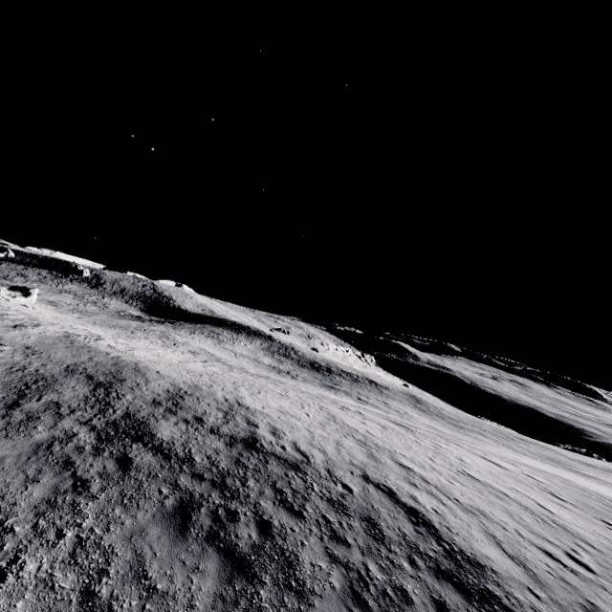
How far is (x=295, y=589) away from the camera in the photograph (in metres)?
6.03

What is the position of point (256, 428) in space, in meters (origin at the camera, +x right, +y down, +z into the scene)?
(-1.97, 4.92, 12.25)

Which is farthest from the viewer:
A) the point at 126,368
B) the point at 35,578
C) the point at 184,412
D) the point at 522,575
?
the point at 126,368

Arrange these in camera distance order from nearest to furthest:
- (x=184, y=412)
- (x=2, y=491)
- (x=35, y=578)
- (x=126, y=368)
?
(x=35, y=578) → (x=2, y=491) → (x=184, y=412) → (x=126, y=368)

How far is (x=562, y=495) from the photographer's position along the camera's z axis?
15.9 m

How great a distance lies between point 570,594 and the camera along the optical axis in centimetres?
807

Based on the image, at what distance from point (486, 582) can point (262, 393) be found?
43.1 ft

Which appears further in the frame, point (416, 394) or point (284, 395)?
point (416, 394)

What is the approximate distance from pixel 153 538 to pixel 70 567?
1.39m

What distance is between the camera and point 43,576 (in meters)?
5.07

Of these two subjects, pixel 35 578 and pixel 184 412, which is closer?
pixel 35 578

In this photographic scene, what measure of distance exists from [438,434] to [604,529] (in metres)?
11.8

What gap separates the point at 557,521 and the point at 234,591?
1340 centimetres

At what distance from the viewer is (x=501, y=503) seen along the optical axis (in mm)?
12203

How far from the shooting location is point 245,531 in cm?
708

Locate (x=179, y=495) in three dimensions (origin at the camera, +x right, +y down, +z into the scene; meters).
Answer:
(-3.14, 4.71, 7.59)

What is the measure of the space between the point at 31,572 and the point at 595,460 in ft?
253

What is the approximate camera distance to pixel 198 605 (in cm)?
530

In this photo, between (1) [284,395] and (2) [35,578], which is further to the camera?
(1) [284,395]

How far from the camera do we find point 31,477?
685cm

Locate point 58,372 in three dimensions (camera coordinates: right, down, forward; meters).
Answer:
(-9.65, 2.59, 11.95)

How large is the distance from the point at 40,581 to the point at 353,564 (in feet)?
19.5

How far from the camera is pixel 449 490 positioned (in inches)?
472
